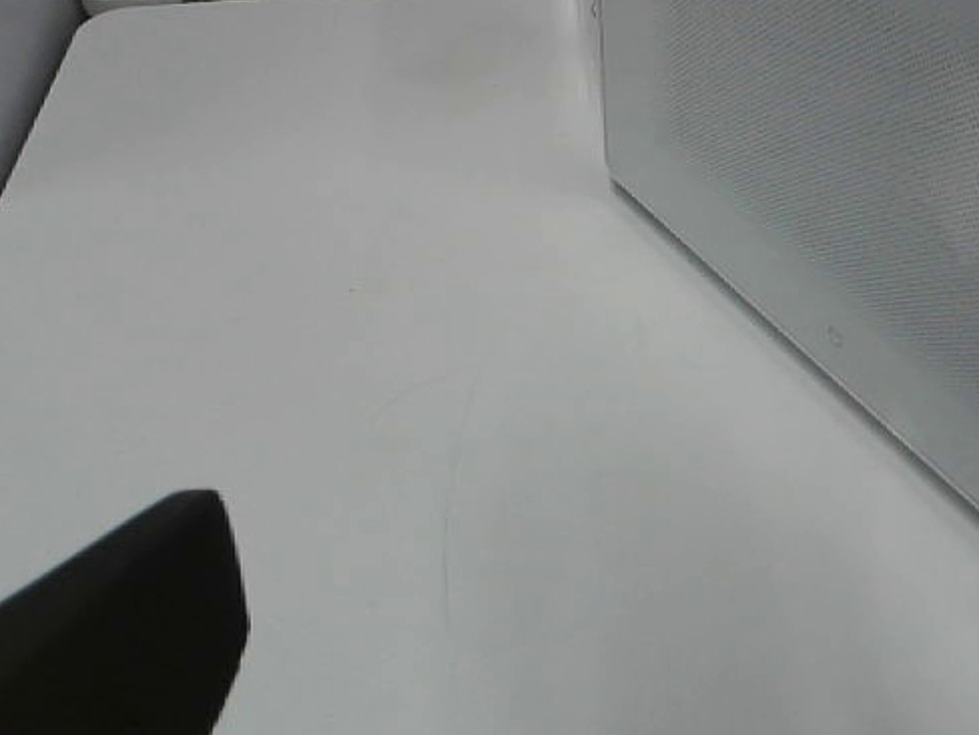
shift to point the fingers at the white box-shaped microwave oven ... Right 110 millimetres and up 21 millimetres.
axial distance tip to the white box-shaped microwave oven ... 216 millimetres.
